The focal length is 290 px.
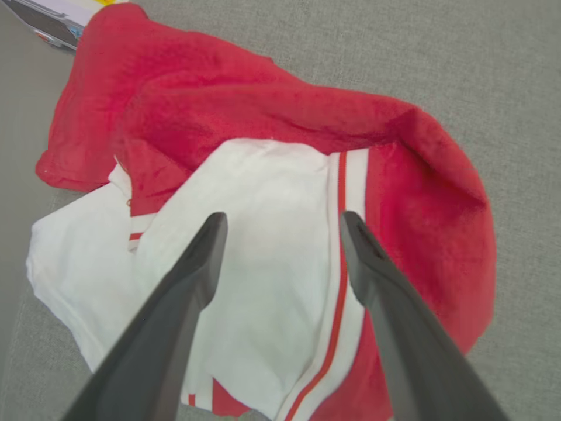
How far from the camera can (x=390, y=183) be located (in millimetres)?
131

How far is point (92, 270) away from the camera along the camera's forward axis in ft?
0.506

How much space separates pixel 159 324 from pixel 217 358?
8.9 centimetres

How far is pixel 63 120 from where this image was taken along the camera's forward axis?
177 millimetres

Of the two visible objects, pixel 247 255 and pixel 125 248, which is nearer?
pixel 247 255

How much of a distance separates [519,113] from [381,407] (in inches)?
7.84

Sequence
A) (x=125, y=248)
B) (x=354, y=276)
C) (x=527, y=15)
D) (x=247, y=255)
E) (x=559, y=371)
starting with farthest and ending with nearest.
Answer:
1. (x=527, y=15)
2. (x=559, y=371)
3. (x=125, y=248)
4. (x=247, y=255)
5. (x=354, y=276)

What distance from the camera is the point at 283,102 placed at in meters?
0.132

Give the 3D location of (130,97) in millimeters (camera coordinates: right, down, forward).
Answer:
(-85, -64, 155)

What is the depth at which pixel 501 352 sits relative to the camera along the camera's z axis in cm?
17.2

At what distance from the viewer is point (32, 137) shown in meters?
0.529

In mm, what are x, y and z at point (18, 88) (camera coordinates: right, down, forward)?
(-533, -248, 534)

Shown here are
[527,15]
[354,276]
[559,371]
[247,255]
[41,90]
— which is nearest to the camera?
[354,276]

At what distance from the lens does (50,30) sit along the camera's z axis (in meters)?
0.448

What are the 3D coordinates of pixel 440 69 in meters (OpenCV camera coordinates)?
(0.107, -0.095, 0.188)

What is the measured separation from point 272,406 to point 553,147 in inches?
9.32

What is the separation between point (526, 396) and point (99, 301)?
258 mm

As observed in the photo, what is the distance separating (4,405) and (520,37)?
1.432 ft

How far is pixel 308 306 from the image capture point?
0.127 meters

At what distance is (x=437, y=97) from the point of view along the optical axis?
18.5 cm

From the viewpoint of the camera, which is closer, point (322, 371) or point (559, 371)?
point (322, 371)

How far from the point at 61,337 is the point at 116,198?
95mm

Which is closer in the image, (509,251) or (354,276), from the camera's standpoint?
(354,276)
